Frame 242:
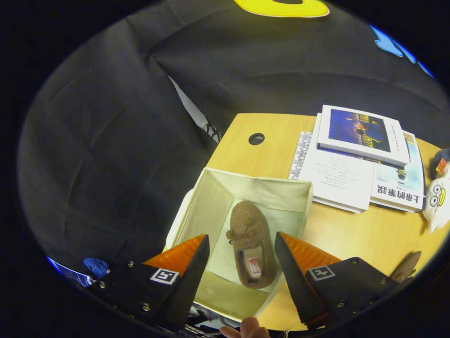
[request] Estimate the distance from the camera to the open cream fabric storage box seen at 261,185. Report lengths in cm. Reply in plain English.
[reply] It's 25.1 cm away.
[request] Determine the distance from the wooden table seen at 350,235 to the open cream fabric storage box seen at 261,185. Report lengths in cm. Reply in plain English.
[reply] The distance is about 25.4 cm.
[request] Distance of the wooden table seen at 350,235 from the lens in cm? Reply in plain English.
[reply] 22.6 cm, roughly.
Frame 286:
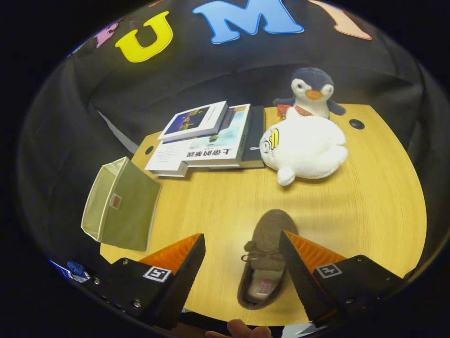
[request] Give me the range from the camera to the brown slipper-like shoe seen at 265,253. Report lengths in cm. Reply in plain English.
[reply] I'd estimate 20.8 cm.
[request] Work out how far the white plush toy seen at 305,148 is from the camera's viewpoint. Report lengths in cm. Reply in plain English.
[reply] It's about 25.6 cm away.
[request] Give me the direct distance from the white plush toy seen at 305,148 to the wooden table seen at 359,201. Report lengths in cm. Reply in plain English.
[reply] It comes to 18.9 cm.
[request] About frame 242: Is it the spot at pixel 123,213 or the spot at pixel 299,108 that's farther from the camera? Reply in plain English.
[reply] The spot at pixel 123,213 sits farther back.
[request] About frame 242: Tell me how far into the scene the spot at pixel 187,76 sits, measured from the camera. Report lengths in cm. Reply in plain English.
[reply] The spot at pixel 187,76 sits about 59.5 cm away.
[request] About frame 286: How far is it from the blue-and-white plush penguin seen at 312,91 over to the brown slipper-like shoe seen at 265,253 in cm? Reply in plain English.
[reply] Just about 36.1 cm.
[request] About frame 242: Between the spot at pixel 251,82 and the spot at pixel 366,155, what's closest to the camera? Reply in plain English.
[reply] The spot at pixel 366,155 is closest.
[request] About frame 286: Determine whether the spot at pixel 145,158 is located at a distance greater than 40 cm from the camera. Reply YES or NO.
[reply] YES
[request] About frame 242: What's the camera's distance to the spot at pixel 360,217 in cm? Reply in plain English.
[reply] Looks like 23.4 cm.
